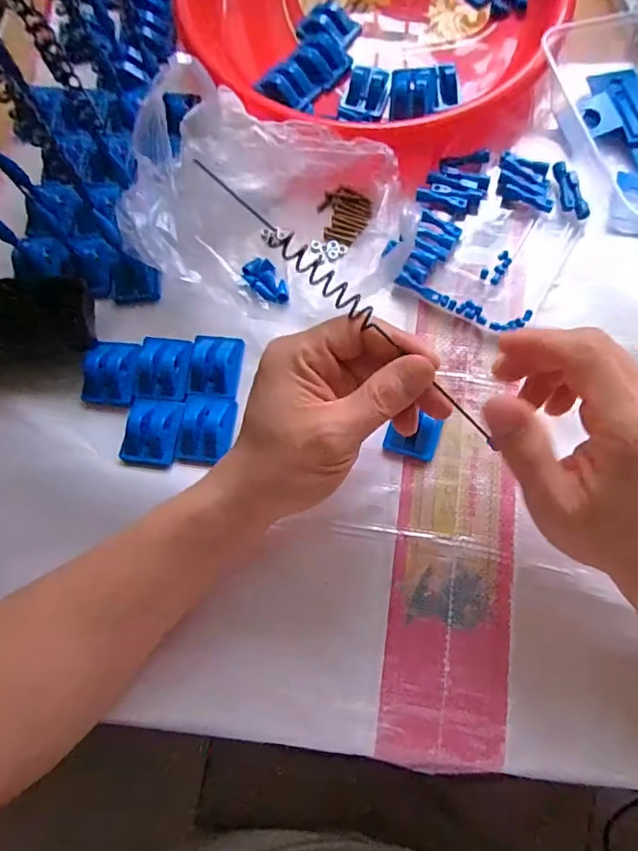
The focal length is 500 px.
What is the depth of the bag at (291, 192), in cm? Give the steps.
Edge pixels: (133, 133), (405, 259)
Actual size ≈ 20.2 cm
Apparent size = √((405 - 133)² + (259 - 133)²) = 300 px
Distance = focal length × actual size / apparent size = 500 × 20.2 / 300 = 33.7 cm
